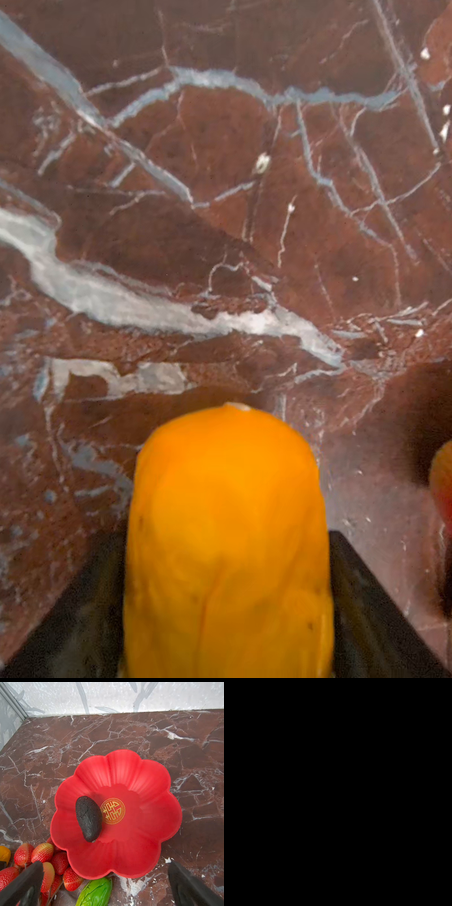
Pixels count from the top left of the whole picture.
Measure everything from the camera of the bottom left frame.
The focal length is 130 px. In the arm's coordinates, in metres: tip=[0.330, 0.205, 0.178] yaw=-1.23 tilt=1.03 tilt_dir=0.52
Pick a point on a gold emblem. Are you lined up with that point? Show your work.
Gold emblem: pixel (113, 811)
Going straight down, the gripper lands at: (124, 870)
Error right in the picture ≈ -0.023 m
Error up in the picture ≈ 0.112 m
Picture right, in the arm's axes = (cos(yaw), sin(yaw)) = (cos(-1.23), sin(-1.23)) = (0.334, -0.942)
Picture up, in the arm's axes = (-sin(yaw), cos(yaw)) = (0.942, 0.334)
Move = error right · picture right + error up · picture up = -0.023 · (0.334, -0.942) + 0.112 · (0.942, 0.334) = (0.098, 0.059) m
Target = tip + move = (0.330, 0.205) + (0.098, 0.059) = (0.428, 0.264) m
Length of the move = √(0.098² + 0.059²) = 0.114 m
Lined up (within 0.02 m)? 0.114 ≥ 0.02, so no
